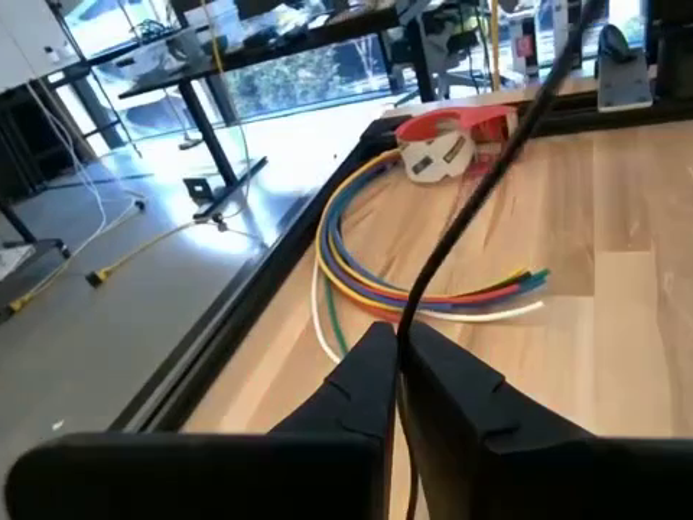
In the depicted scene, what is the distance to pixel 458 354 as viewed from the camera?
83mm

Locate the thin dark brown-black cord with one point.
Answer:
[462, 223]

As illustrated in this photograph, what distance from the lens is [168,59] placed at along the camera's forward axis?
7.819 feet

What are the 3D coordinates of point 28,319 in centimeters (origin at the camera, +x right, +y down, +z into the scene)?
(-166.8, 31.4, 241.2)

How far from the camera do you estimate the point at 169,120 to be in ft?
13.014

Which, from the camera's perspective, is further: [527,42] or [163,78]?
[527,42]

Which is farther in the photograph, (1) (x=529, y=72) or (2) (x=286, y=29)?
(1) (x=529, y=72)

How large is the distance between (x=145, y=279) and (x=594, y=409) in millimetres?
2435

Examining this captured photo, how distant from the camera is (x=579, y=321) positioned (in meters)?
0.315

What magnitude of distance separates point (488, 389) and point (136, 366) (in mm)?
1981

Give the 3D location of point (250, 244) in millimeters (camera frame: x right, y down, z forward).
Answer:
(-482, -76, 2345)

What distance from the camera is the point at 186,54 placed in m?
2.340

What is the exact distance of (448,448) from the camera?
0.219 ft

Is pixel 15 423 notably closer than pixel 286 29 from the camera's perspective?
Yes

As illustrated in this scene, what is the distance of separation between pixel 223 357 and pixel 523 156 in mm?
384

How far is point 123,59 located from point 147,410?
2.508 metres

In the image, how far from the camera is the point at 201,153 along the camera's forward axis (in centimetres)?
380.9

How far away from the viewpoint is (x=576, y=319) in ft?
1.040
